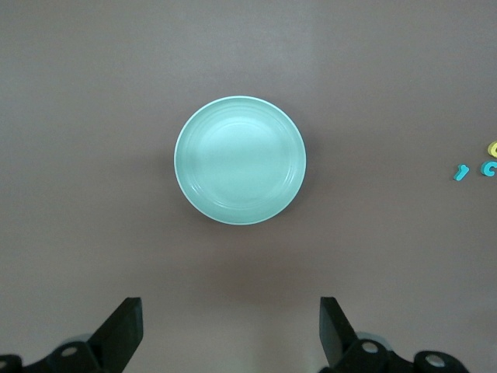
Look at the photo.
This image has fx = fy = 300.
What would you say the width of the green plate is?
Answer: approximately 7.7 inches
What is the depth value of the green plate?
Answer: approximately 18.5 inches
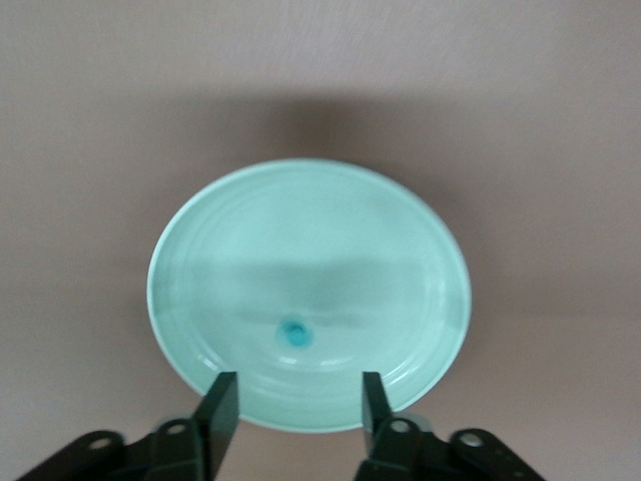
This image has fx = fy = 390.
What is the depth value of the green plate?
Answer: approximately 10.0 inches
